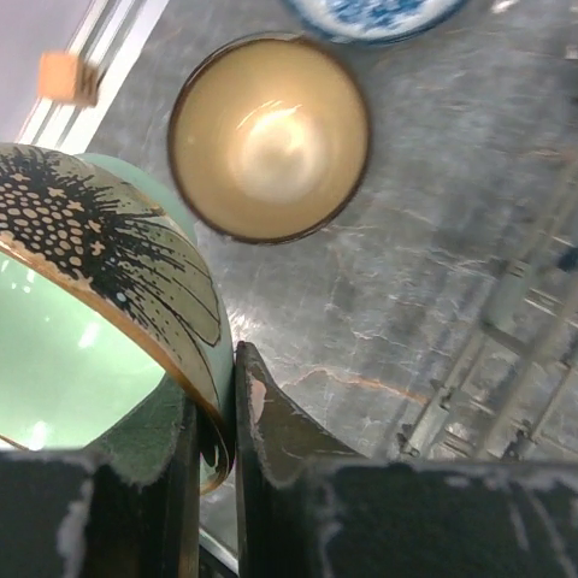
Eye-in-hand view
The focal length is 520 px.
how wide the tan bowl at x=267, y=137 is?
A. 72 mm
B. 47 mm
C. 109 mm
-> C
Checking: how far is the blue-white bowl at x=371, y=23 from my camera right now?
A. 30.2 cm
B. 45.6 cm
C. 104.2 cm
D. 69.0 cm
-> A
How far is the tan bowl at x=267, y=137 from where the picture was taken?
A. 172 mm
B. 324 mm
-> B
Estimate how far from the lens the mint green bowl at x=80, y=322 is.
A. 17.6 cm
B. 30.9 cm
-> A
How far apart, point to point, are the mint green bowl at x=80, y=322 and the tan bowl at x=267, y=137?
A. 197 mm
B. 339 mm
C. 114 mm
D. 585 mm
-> A
